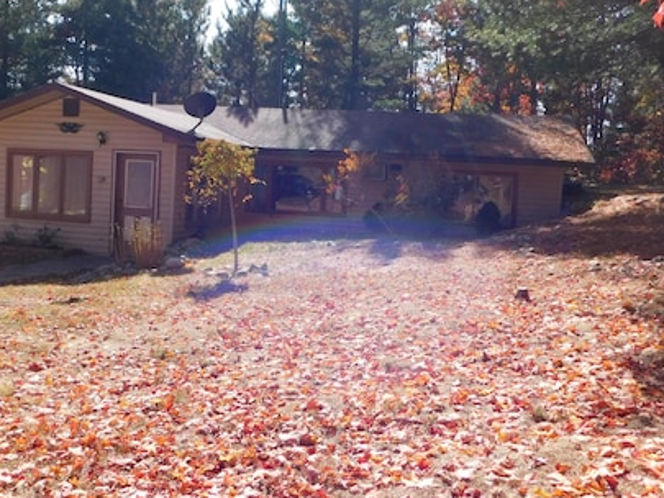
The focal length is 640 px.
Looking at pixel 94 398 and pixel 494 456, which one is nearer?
pixel 494 456

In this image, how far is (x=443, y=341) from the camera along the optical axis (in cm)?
679

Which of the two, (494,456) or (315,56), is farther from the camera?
(315,56)

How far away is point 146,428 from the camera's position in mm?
4923

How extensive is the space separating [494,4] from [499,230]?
19.2 feet

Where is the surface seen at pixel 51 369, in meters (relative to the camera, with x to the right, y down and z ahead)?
(-2.85, 1.22, 6.49)

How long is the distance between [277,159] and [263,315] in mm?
11216

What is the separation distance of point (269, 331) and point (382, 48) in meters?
24.2

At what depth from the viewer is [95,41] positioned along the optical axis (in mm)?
30841

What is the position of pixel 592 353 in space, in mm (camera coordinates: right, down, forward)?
(2379, 945, 6039)

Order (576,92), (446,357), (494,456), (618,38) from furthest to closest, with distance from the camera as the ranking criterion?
(576,92)
(618,38)
(446,357)
(494,456)

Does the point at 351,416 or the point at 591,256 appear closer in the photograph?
the point at 351,416

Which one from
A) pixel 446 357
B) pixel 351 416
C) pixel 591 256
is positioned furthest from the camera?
pixel 591 256

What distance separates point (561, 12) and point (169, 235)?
9.78 meters

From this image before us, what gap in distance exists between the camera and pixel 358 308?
857cm

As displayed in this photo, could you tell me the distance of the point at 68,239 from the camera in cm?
1529

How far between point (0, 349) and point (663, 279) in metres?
8.06

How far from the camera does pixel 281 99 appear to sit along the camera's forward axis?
110ft

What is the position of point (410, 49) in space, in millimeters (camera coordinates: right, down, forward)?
(3741, -9516, 30344)

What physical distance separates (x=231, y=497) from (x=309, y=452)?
723mm

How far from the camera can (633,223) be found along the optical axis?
13.1 metres

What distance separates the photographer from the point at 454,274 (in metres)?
10.5

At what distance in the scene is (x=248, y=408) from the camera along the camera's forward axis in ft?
17.2
